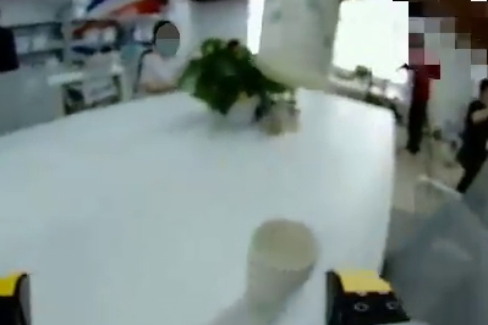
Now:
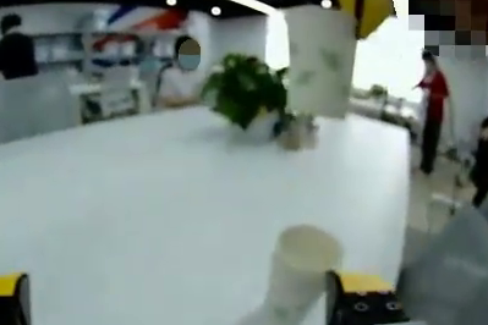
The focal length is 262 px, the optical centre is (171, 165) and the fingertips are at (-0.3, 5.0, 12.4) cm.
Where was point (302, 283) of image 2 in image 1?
[278, 280]
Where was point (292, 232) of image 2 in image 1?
[269, 229]
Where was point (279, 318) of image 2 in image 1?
[259, 312]
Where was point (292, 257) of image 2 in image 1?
[269, 255]
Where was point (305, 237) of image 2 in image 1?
[281, 234]
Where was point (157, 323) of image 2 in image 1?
[142, 319]
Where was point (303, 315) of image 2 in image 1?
[282, 308]
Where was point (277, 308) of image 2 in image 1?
[256, 302]
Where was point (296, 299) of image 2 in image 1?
[275, 294]
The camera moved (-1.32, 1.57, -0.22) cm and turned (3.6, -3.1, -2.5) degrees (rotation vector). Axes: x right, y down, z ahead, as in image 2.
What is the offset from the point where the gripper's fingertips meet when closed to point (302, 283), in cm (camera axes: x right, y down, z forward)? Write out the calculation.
Same point in image 1: (278, 280)
Lens distortion: too large to triangulate
Estimated depth ≈ 19.9 cm
Right of the camera ≈ 11.9 cm
Down from the camera ≈ 10.8 cm
Offset = (right, down, depth) - fingertips = (11.9, 10.8, 19.9) - (-0.3, 5.0, 12.4) = (12.2, 5.8, 7.5) cm
Between the fingers? no
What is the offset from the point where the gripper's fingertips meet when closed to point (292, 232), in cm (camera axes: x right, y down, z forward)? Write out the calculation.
Same point in image 1: (269, 229)
Lens distortion: too large to triangulate
Estimated depth ≈ 24.6 cm
Right of the camera ≈ 12.7 cm
Down from the camera ≈ 7.1 cm
Offset = (right, down, depth) - fingertips = (12.7, 7.1, 24.6) - (-0.3, 5.0, 12.4) = (13.0, 2.1, 12.2) cm
Between the fingers? no
